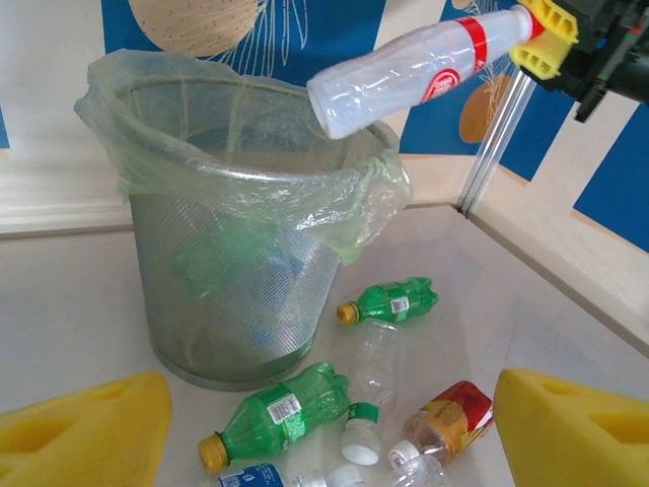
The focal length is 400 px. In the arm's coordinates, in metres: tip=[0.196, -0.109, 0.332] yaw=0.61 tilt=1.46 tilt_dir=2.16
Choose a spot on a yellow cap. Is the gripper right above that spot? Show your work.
Yellow cap: pixel (213, 454)
Going straight down, the gripper lands: below the picture
Gap right in the picture ≈ -0.043 m
Gap up in the picture ≈ 0.134 m
Picture right, in the arm's axes = (cos(yaw), sin(yaw)) = (cos(0.61), sin(0.61)) = (0.820, 0.573)
Picture up, in the arm's axes = (-sin(yaw), cos(yaw)) = (-0.573, 0.820)
Move = gap right · picture right + gap up · picture up = -0.043 · (0.820, 0.573) + 0.134 · (-0.573, 0.820) = (-0.112, 0.085) m
Target = tip + move = (0.196, -0.109) + (-0.112, 0.085) = (0.084, -0.024) m
Length of the move = √((-0.112)² + 0.085²) = 0.141 m
Lined up (within 0.02 m)? 0.141 ≥ 0.02, so no
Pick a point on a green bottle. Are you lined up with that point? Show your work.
Green bottle: pixel (282, 413)
Going straight down, the gripper lands: below the picture
Gap right in the picture ≈ 0.012 m
Gap up in the picture ≈ 0.171 m
Picture right, in the arm's axes = (cos(yaw), sin(yaw)) = (cos(0.61), sin(0.61)) = (0.820, 0.573)
Picture up, in the arm's axes = (-sin(yaw), cos(yaw)) = (-0.573, 0.820)
Move = gap right · picture right + gap up · picture up = 0.012 · (0.820, 0.573) + 0.171 · (-0.573, 0.820) = (-0.088, 0.147) m
Target = tip + move = (0.196, -0.109) + (-0.088, 0.147) = (0.108, 0.038) m
Length of the move = √((-0.088)² + 0.147²) = 0.171 m
Lined up (within 0.02 m)? 0.171 ≥ 0.02, so no
